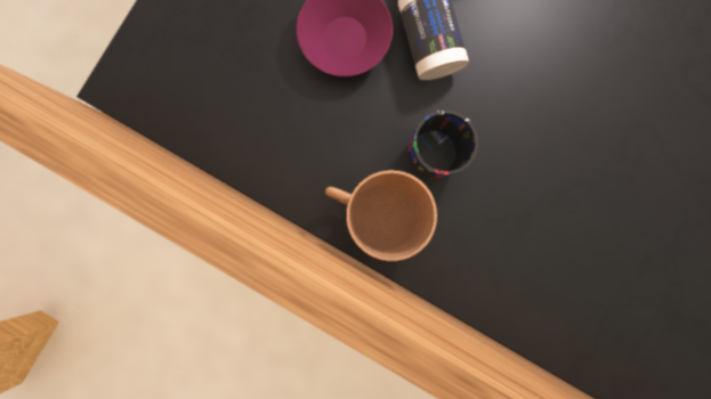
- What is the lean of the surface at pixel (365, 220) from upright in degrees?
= 90
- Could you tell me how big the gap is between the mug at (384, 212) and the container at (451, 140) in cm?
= 1.9
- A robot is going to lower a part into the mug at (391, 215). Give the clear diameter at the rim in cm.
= 9.2
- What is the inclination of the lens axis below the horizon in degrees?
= 87
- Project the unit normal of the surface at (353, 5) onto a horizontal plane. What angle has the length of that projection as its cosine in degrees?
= 46
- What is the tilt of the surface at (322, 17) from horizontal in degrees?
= 44
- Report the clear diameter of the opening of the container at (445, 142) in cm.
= 6.6
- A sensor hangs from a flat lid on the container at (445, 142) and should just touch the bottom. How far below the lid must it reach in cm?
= 8.3
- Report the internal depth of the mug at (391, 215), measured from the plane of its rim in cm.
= 9.9
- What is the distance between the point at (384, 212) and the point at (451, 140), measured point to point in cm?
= 12.7
